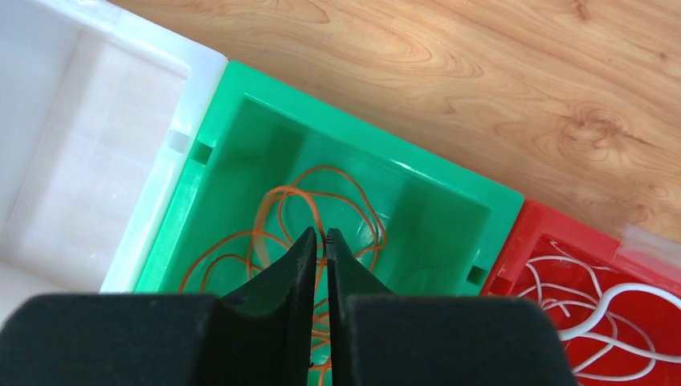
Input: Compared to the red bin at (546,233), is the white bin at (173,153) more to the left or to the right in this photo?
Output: left
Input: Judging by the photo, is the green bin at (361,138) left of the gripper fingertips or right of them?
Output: right
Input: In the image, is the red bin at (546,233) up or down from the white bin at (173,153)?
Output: down
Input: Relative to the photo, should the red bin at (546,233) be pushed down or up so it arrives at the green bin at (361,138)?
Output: up
